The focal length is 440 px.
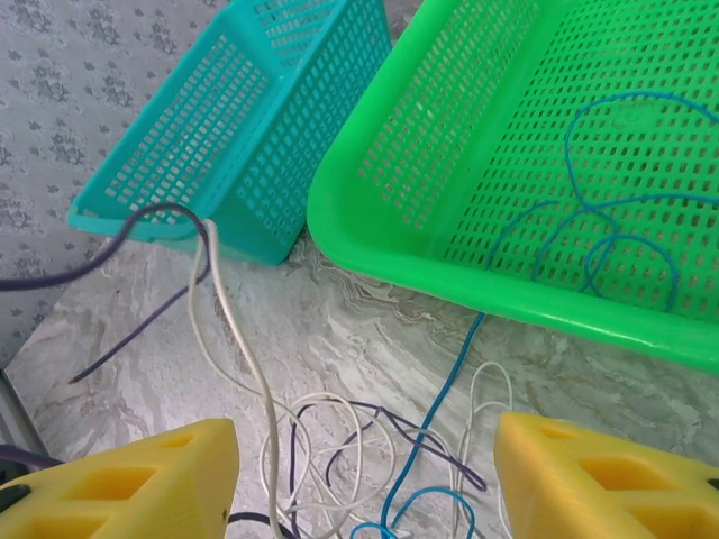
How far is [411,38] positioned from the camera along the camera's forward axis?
0.958 ft

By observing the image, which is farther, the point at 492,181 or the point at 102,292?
the point at 102,292

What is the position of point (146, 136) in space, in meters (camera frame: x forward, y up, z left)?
(0.490, 0.150, 0.241)

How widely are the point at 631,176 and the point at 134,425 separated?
1.407ft

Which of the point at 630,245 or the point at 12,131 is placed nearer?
the point at 630,245

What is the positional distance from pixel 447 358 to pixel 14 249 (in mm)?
642

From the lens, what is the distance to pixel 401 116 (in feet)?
0.947

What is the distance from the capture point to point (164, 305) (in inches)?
18.05

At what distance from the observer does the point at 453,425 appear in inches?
9.65

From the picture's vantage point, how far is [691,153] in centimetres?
25.0

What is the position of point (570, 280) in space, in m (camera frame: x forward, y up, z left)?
(0.249, -0.006, -0.119)

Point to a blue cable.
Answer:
(615, 235)

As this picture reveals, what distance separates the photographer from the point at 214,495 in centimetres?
8.2

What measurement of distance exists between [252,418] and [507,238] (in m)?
0.220

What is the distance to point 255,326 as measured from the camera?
0.371m

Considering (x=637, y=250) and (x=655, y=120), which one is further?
(x=655, y=120)

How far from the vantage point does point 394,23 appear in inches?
20.63

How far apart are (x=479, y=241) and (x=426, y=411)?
117mm
